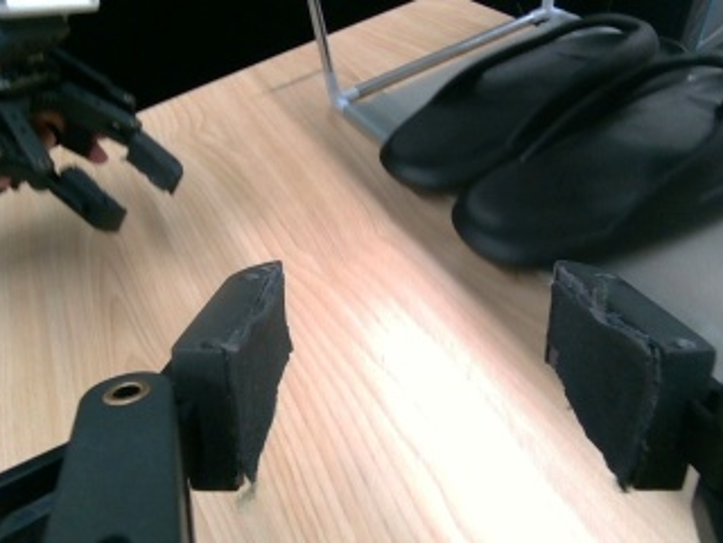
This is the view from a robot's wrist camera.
Query: In terms of depth, which comes first from the camera: the point at x=317, y=175 or the point at x=717, y=498?
(1) the point at x=717, y=498
(2) the point at x=317, y=175
Result: 1
Query: Depth check: is the point at x=48, y=87 in front of the point at x=32, y=200 from the camera's point of view?
(1) Yes
(2) No
Result: 1
Query: What distance separates the point at x=396, y=419 from the camera?
(1) 14.9 cm
(2) 25.1 cm
(3) 42.1 cm
Result: 2
Query: Report the depth value at the point at x=199, y=234.
(1) 62.6 cm
(2) 37.8 cm
(3) 22.8 cm
Result: 2
